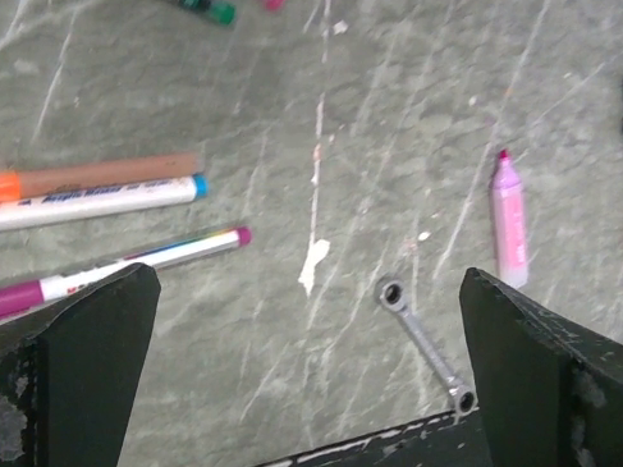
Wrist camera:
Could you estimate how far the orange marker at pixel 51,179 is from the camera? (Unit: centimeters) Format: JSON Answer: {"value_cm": 23.8}
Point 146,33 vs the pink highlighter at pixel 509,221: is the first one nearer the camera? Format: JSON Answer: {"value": true}
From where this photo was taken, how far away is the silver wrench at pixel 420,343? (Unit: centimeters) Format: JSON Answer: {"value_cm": 37.5}
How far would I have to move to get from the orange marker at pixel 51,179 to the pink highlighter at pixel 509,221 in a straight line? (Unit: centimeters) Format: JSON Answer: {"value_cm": 28.8}
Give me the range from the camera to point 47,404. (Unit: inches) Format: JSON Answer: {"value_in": 3.8}
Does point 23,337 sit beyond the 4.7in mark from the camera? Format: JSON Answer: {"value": false}
